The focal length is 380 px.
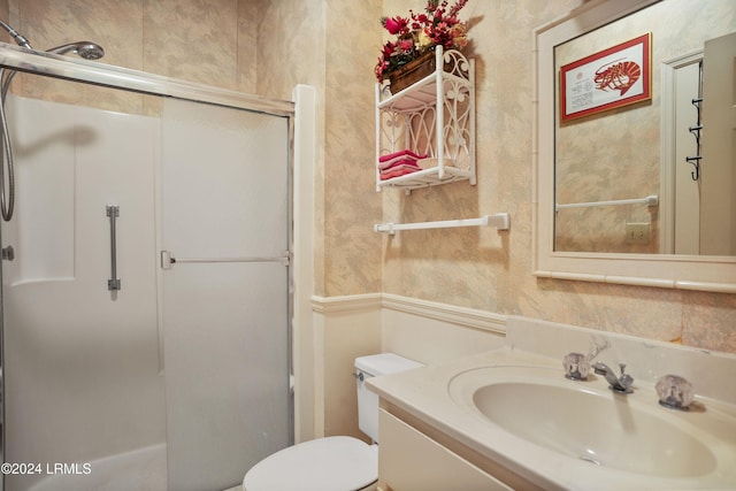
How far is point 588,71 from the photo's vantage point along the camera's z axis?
1.02 metres

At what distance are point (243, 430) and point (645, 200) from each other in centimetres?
169

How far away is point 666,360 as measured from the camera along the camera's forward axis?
33.7 inches

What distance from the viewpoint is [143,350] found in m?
1.99

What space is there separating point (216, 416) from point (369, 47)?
5.72ft

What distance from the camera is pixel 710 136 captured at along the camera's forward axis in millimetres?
801

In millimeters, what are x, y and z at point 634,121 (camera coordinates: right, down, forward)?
(648, -302, 922)

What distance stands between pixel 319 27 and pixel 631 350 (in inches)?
63.4

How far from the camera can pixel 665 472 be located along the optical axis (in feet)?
2.29

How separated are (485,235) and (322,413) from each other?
102cm

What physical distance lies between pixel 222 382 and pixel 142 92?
118 centimetres

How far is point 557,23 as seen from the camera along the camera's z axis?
106cm

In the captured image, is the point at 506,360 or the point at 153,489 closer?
the point at 506,360

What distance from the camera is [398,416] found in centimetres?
83

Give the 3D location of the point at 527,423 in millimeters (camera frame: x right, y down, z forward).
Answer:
(373, 418, 889)

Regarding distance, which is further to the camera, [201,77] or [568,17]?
[201,77]

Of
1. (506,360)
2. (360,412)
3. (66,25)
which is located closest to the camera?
(506,360)

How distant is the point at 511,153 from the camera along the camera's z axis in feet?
3.91

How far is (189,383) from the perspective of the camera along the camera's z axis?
5.08 ft

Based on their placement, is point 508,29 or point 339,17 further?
point 339,17

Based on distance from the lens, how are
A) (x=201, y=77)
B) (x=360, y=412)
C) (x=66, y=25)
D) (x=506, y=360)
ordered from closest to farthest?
(x=506, y=360)
(x=360, y=412)
(x=66, y=25)
(x=201, y=77)

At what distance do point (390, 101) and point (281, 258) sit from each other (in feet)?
2.66

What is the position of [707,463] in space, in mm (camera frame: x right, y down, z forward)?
(553, 356, 617)
